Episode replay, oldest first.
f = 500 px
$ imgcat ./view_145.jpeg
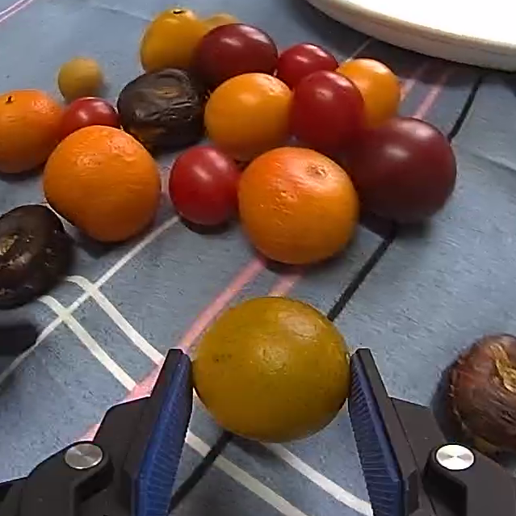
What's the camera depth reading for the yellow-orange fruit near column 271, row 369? 106 millimeters
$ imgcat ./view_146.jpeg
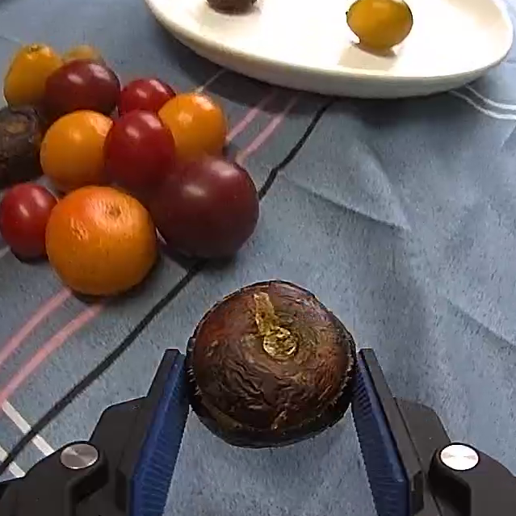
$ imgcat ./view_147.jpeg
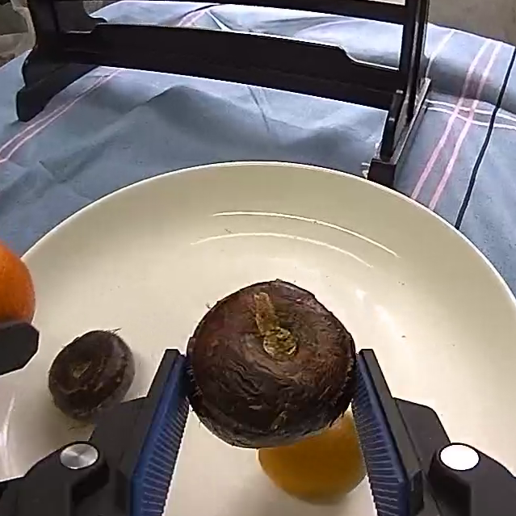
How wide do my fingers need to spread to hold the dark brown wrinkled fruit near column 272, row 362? 38 millimeters
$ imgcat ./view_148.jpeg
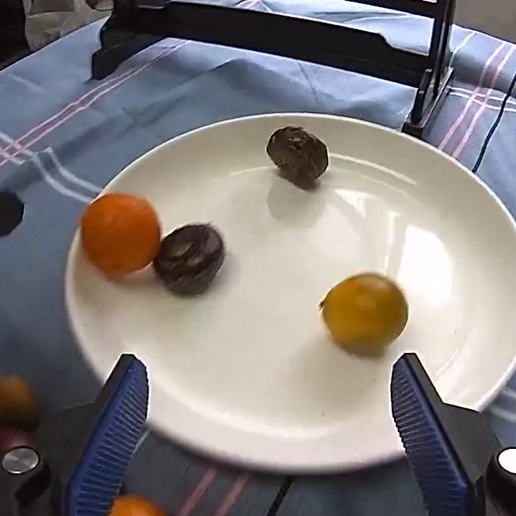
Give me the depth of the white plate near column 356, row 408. 221 millimeters
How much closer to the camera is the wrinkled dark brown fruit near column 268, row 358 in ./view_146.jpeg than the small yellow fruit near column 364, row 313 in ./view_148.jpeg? 117 millimeters
